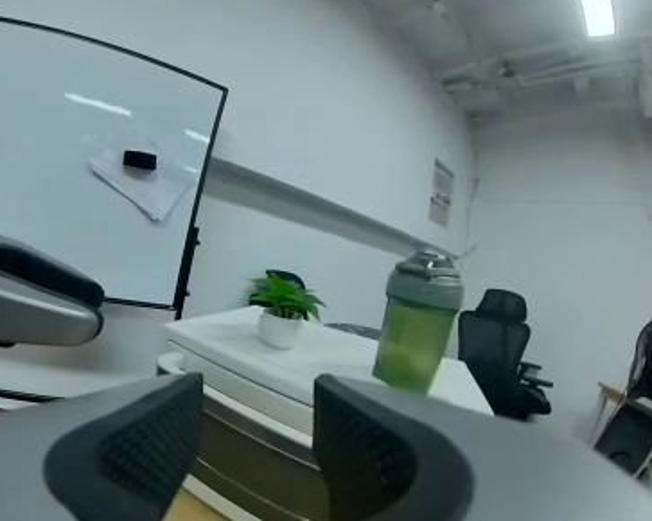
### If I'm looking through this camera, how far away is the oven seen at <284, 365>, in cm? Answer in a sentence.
In camera coordinates, the oven seen at <284, 365> has a depth of 30.1 centimetres.

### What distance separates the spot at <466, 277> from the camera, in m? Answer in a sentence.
The estimated depth of the spot at <466, 277> from the camera is 2.996 metres.

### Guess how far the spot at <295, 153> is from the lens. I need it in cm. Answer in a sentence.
The distance from the camera to the spot at <295, 153> is 136.4 centimetres.

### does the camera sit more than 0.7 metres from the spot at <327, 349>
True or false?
false

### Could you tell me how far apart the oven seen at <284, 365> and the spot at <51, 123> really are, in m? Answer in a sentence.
As the crow flies, the oven seen at <284, 365> to the spot at <51, 123> is 0.990 metres.

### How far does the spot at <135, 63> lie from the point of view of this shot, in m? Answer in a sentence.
The camera sees the spot at <135, 63> at a depth of 0.648 metres.

